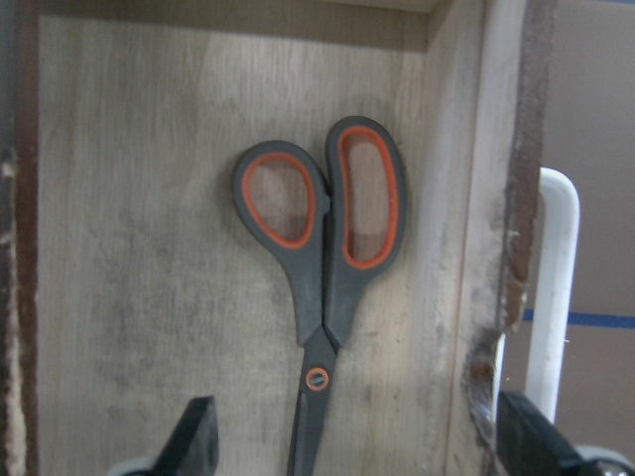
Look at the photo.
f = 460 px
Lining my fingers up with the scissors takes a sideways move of 0.009 m left.
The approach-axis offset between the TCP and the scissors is 0.047 m.
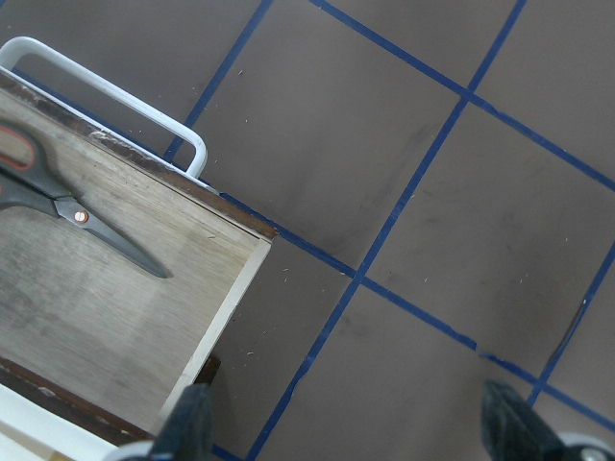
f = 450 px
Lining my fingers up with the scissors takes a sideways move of 0.233 m left.
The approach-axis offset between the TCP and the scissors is 0.195 m.
